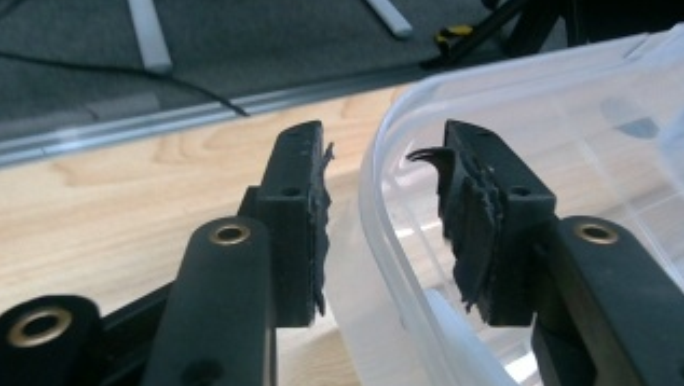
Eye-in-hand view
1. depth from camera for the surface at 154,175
about 26.1 cm
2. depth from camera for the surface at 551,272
about 7.6 cm
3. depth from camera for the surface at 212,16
about 144.1 cm
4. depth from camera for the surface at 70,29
about 128.0 cm
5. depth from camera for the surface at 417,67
about 145.9 cm
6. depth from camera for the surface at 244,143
about 28.6 cm
